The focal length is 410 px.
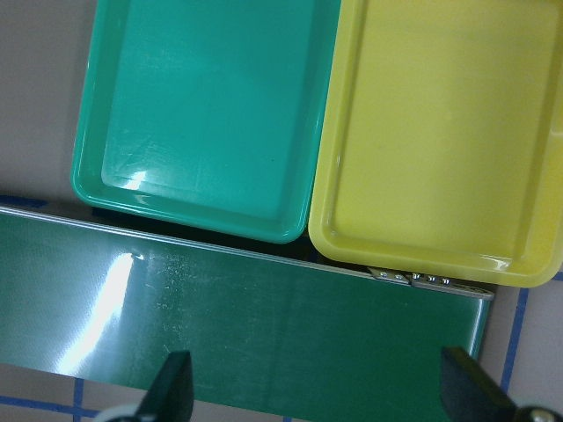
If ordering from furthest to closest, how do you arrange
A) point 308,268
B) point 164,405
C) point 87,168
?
point 87,168
point 308,268
point 164,405

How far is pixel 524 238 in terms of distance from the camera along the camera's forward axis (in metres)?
0.440

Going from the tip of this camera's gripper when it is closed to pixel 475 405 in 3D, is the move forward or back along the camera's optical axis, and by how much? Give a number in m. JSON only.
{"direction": "back", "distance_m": 0.042}

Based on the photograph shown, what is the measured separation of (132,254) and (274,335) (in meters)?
0.154

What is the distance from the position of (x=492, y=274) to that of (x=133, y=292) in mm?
359

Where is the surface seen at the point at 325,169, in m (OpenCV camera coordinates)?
(0.042, -0.042, 0.415)

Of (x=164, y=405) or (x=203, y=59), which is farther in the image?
(x=203, y=59)

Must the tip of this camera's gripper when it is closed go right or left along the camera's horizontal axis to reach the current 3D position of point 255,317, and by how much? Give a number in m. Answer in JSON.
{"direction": "left", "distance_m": 0.038}

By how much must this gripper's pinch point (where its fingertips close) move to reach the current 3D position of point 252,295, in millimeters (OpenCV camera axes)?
(-41, 23, 227)

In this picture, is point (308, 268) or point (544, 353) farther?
point (544, 353)

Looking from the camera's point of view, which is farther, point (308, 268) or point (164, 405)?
point (308, 268)

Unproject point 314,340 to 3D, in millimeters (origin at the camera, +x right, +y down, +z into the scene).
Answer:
(30, 123, 389)

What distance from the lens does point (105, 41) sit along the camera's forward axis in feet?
1.370

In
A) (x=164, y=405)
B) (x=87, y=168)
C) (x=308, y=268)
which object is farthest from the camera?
(x=87, y=168)

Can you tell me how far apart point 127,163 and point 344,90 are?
0.243 metres

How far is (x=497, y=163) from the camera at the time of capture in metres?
0.435

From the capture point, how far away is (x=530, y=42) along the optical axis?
1.387ft

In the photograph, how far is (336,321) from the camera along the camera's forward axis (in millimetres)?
387

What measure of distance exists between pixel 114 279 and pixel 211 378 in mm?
133

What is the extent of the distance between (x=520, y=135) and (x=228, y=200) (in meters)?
0.319

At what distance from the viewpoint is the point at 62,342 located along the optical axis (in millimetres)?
396

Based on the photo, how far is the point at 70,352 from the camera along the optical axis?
15.61 inches

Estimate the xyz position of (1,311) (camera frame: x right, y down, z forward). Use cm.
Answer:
(-27.3, 9.8, 39.3)

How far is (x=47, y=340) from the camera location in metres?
0.396

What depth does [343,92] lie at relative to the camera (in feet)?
1.366

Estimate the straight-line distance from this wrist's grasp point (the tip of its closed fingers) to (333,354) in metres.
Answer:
0.246

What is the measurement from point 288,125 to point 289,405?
283mm
